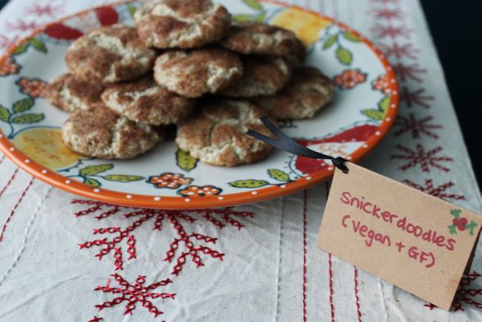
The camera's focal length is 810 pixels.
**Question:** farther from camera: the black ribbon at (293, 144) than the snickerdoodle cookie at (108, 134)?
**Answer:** nope

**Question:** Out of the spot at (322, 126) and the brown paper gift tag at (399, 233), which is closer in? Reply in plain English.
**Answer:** Between the spot at (322, 126) and the brown paper gift tag at (399, 233), the one more in the foreground is the brown paper gift tag at (399, 233).

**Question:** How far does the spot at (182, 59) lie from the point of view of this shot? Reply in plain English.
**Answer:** Along the camera's viewing axis, the spot at (182, 59) is 54.2 cm out.

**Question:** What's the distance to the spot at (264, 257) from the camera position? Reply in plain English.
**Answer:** The camera's distance to the spot at (264, 257) comes out to 46.7 cm.

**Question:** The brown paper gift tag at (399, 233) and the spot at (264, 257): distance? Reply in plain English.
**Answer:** The segment joining the brown paper gift tag at (399, 233) and the spot at (264, 257) has a length of 8.1 cm.

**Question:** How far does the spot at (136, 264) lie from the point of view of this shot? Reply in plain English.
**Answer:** The scene depth at the spot at (136, 264) is 46.2 cm.

